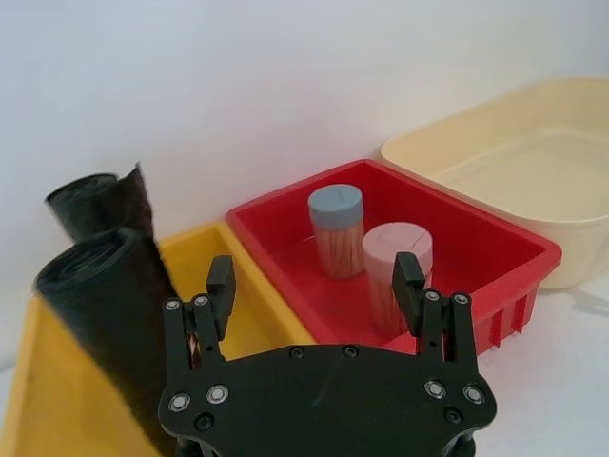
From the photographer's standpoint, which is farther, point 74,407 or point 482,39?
point 482,39

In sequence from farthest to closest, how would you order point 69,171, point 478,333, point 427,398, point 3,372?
point 3,372, point 69,171, point 478,333, point 427,398

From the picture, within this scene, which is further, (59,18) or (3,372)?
(3,372)

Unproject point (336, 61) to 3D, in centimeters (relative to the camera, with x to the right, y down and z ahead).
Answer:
(3.2, -17.8, 38.9)

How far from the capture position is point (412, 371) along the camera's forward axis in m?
0.105

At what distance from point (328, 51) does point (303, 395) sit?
364mm

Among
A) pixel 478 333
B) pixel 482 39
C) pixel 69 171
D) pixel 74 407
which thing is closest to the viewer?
pixel 478 333

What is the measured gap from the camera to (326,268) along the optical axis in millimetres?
371

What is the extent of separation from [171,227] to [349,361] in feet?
1.023

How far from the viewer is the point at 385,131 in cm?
45.3

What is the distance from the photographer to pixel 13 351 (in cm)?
35.9

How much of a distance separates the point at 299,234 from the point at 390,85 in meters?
0.201

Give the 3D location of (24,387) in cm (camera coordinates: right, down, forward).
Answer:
(-18.0, 9.9, 23.7)

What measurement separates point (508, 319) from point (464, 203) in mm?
102

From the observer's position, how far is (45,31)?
0.276 meters

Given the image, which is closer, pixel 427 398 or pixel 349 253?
pixel 427 398

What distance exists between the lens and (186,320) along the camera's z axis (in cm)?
14.4

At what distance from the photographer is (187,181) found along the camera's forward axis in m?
0.369

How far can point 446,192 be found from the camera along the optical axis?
1.112 ft

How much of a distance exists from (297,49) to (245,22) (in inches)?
2.22

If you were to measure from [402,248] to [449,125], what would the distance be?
29.6 centimetres

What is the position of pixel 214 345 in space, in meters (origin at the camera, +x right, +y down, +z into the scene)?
(-0.031, 0.039, 0.130)

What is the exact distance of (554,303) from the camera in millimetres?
303
